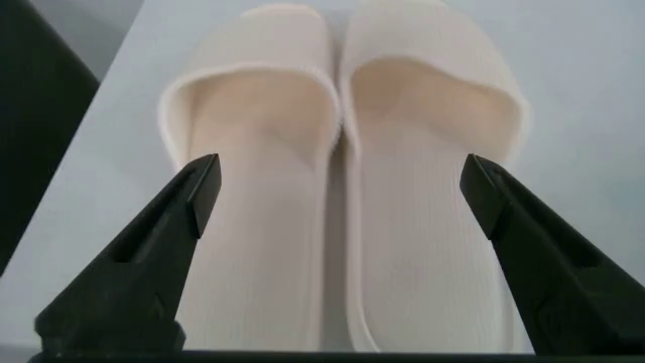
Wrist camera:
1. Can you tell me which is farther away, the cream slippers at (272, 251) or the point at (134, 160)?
the point at (134, 160)
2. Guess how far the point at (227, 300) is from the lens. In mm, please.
183 millimeters
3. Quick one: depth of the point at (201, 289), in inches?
7.4 inches
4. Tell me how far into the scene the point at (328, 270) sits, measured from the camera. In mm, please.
190 millimeters
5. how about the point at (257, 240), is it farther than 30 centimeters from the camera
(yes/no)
no
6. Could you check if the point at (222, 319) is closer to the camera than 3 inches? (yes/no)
no
